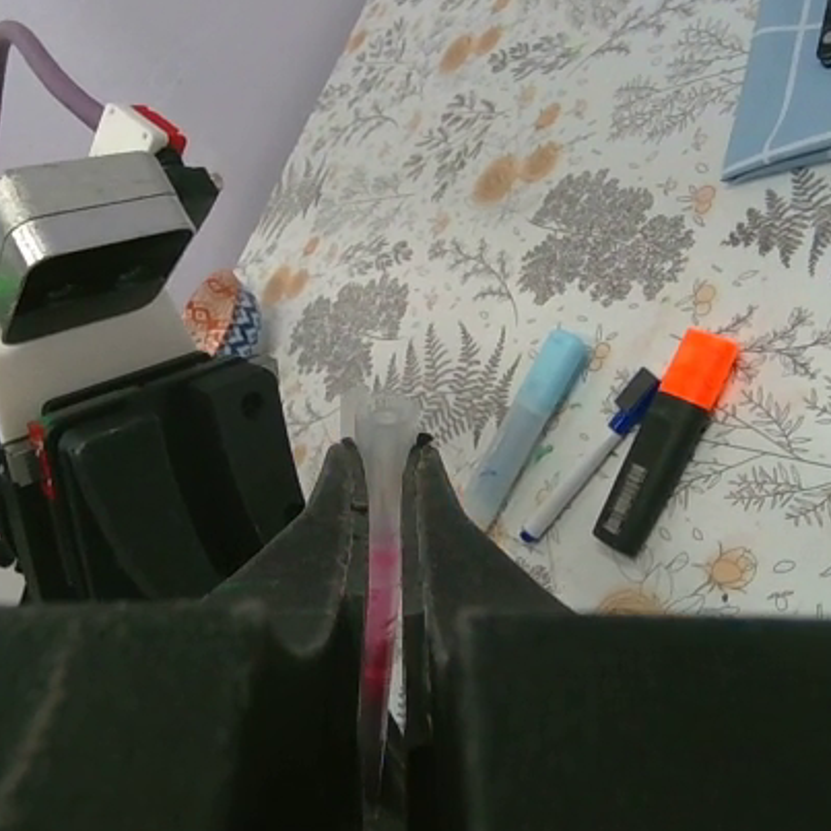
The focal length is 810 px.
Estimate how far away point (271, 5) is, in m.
0.879
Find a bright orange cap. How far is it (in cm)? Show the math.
Pixel: (697, 372)
Edges: (684, 399), (717, 334)
Apparent span = √((717 - 684)² + (399 - 334)²) = 73 px
Actual span ≈ 3.2 cm
Distance from the camera = focal length · actual span / apparent span = 810 · 3.2 / 73 = 35.5 cm
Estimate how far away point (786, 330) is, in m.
0.350
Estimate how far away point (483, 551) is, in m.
0.094
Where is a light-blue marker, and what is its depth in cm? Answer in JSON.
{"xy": [559, 359], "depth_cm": 42.2}
